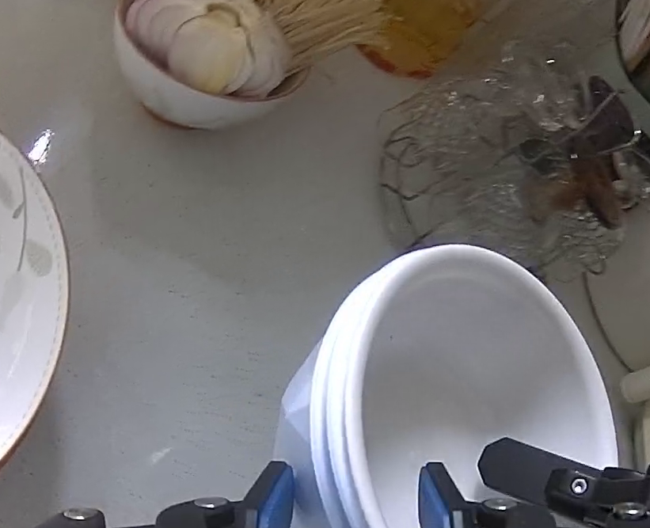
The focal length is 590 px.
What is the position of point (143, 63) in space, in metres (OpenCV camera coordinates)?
(-0.089, -0.100, 0.271)

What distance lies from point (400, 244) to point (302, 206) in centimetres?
7.1

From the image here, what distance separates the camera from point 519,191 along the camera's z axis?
33.3 centimetres

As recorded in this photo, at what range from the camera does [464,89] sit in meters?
0.347

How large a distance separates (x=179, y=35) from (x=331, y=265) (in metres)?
0.164

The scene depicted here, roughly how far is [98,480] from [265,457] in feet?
0.279

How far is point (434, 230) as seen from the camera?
38.8 centimetres

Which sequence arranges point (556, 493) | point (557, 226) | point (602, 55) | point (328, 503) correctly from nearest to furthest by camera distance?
1. point (328, 503)
2. point (556, 493)
3. point (557, 226)
4. point (602, 55)

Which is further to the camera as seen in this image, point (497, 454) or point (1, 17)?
point (1, 17)

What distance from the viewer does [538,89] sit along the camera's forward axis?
12.99 inches

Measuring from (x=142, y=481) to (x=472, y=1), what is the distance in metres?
0.412

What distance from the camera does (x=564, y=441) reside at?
0.621ft

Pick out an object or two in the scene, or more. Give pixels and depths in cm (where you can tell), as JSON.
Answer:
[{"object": "wire basket", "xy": [504, 180]}, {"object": "pale counter", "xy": [169, 254], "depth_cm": 30.6}, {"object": "onion bowl", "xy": [203, 72], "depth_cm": 27.6}]

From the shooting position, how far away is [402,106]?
47.4 cm

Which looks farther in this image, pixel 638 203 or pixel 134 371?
pixel 638 203

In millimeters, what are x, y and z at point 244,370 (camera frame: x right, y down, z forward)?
(-41, 54, 299)

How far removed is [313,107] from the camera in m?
0.415

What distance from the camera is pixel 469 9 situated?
0.442 meters
